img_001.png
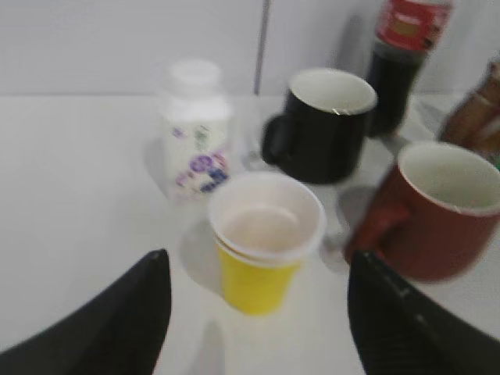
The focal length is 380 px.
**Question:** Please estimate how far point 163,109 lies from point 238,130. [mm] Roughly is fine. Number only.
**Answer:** 150

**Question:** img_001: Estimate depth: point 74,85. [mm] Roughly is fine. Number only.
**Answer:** 459

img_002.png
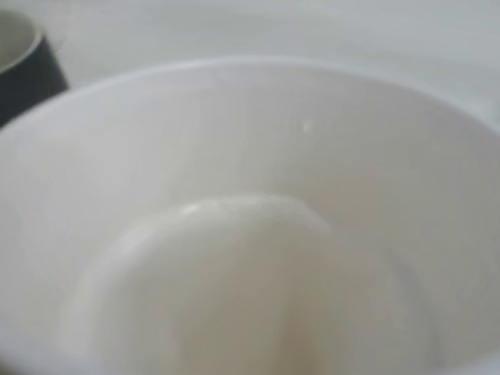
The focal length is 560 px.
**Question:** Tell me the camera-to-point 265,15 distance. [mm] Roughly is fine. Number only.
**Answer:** 406

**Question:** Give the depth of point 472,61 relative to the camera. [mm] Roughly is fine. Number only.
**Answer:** 346

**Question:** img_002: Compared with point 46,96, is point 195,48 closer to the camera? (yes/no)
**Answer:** no

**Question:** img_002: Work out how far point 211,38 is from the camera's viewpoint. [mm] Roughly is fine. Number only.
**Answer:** 379

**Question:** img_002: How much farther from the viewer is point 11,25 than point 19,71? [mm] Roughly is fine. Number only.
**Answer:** 33

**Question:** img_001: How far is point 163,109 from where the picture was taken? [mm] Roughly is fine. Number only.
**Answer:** 295

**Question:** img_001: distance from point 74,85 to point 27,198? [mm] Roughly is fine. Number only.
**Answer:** 175

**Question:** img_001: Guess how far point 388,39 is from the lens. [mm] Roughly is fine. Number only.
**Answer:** 378

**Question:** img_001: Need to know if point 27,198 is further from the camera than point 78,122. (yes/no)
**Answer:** no

